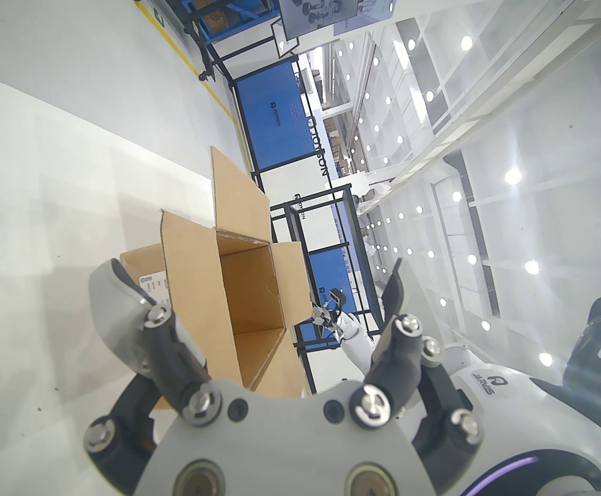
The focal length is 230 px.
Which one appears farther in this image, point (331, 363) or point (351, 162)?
point (351, 162)

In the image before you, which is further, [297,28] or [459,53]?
[459,53]

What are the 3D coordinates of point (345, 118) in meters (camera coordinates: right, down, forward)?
(1.487, -3.397, 5.615)

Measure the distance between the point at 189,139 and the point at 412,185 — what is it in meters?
5.39

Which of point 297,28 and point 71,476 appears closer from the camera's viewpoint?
point 71,476

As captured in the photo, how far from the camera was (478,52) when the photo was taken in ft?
9.88

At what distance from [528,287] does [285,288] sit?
5035 mm

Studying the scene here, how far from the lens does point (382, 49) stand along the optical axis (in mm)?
4277

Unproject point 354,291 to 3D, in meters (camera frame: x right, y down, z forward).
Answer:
(0.996, 0.590, 3.317)

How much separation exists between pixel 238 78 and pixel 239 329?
3.96 metres

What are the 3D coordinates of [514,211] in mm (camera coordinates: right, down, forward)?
(3800, -674, 3523)

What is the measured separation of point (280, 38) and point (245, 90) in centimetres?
96.2

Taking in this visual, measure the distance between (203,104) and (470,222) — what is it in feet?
16.42

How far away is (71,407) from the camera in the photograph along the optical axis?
0.713 ft

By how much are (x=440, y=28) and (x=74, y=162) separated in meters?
5.45

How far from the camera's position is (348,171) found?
5.83 m

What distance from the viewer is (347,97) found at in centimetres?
532.4

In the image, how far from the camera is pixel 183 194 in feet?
1.69

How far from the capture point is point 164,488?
4.5 cm

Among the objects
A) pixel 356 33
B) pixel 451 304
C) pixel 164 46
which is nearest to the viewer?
pixel 164 46

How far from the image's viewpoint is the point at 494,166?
3687 mm

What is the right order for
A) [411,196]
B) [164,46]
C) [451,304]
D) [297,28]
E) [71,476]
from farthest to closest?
[411,196] > [451,304] > [297,28] > [164,46] > [71,476]

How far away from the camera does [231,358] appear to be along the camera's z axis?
0.878 ft
